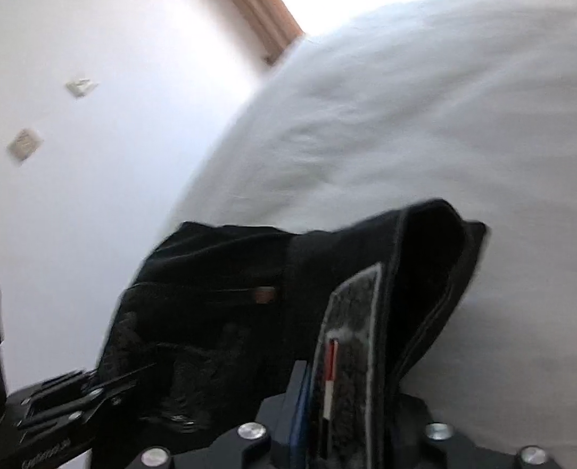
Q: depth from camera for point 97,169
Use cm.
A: Point 97,169 lies at roughly 120.2 cm from the camera.
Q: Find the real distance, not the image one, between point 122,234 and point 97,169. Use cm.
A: The vector from point 122,234 to point 97,169 has a length of 29.8 cm.
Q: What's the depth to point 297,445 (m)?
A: The camera sees point 297,445 at a depth of 0.070 m.
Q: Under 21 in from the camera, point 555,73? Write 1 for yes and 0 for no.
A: 1
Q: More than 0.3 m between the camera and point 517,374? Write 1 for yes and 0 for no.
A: 0
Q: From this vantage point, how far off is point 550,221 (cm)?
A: The z-distance from the camera to point 550,221 is 19.0 cm.
